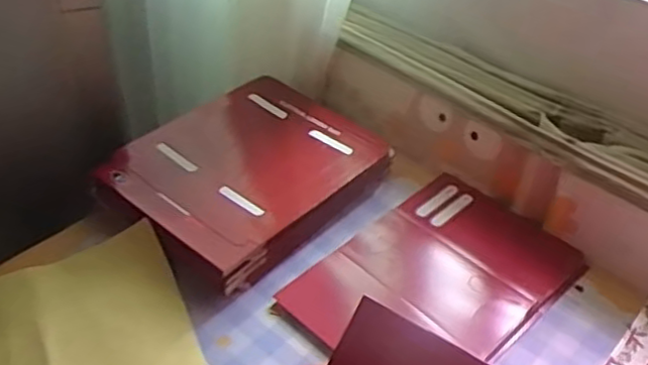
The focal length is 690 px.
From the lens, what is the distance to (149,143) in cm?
72.8

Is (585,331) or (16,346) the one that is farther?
(585,331)

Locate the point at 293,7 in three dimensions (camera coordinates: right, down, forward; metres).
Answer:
(-0.035, -0.202, 0.793)

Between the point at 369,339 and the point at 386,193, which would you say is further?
the point at 386,193

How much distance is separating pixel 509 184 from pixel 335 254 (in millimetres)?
204

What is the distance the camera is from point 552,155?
0.67 meters

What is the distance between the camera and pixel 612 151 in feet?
2.23

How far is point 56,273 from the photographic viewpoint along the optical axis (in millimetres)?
624

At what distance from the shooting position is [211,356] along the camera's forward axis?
0.59m

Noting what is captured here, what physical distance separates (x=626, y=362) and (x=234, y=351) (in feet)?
1.09

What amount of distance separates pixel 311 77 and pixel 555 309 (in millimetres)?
394

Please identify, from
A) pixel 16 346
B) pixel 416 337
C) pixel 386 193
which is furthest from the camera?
pixel 386 193

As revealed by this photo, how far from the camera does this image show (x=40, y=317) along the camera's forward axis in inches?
22.92

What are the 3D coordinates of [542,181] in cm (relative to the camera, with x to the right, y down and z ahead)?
(22.2, -0.1, 70.0)

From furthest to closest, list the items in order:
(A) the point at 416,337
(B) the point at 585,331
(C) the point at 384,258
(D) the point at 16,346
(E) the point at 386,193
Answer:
1. (E) the point at 386,193
2. (C) the point at 384,258
3. (B) the point at 585,331
4. (D) the point at 16,346
5. (A) the point at 416,337

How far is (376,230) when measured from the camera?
0.70 metres

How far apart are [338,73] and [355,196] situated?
0.550ft

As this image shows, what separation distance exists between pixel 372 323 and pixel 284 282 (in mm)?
197

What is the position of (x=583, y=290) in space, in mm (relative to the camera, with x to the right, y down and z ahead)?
(252, 105, 667)

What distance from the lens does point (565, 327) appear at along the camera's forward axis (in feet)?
2.08

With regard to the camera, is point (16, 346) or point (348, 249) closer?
point (16, 346)

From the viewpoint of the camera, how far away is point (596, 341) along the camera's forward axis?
62.4 centimetres

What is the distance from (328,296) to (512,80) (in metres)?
0.32
